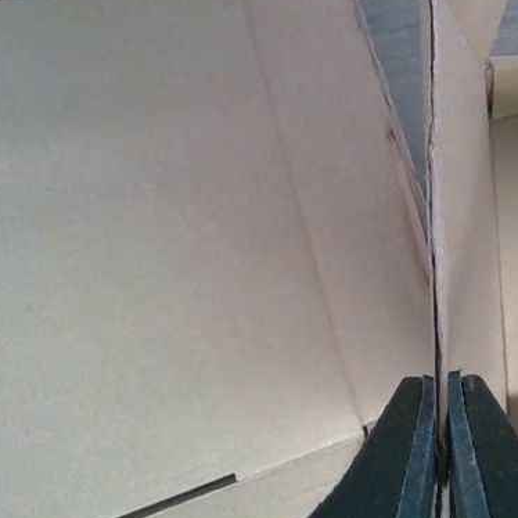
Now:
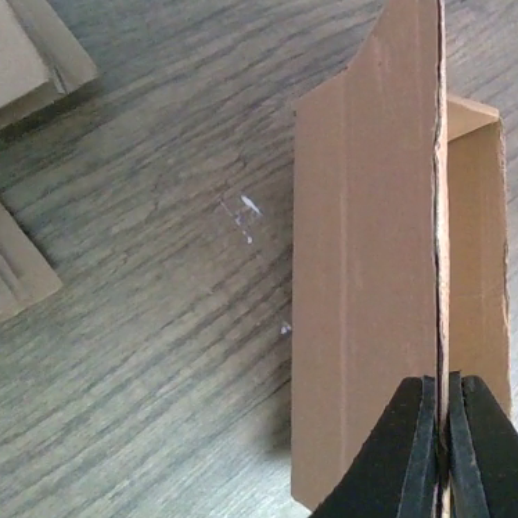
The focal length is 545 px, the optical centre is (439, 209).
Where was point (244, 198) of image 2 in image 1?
out of view
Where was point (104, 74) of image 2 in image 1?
hidden
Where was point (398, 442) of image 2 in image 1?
on the gripper
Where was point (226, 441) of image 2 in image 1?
out of view
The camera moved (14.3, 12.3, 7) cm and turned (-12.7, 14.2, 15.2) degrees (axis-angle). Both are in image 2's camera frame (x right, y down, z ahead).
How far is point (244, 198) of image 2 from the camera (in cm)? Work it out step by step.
In image 1: out of view, so can't triangulate
Estimated depth ~ 26.9 cm
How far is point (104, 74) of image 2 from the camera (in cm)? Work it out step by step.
In image 1: hidden, so can't triangulate
Estimated depth ~ 24.8 cm
